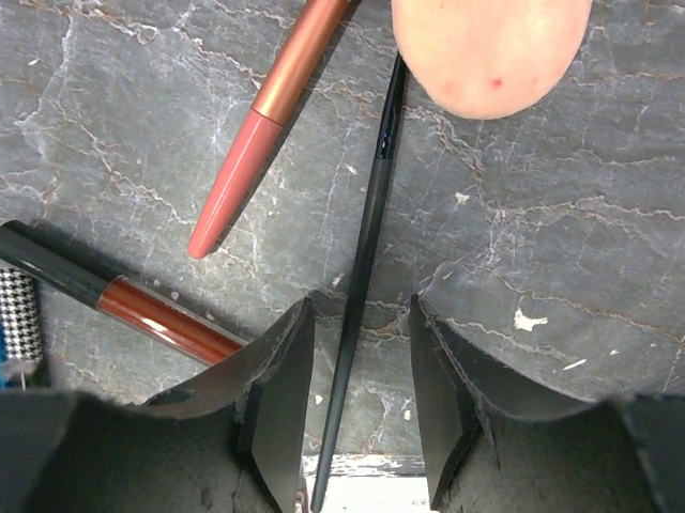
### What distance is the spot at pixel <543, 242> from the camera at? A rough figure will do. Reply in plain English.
The depth of the spot at pixel <543, 242> is 14 centimeters.

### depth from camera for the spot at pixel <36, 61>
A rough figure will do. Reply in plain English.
The spot at pixel <36, 61> has a depth from the camera of 15 centimeters.

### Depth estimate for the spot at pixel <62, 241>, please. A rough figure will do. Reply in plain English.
The distance between the lens and the spot at pixel <62, 241> is 16 centimeters.

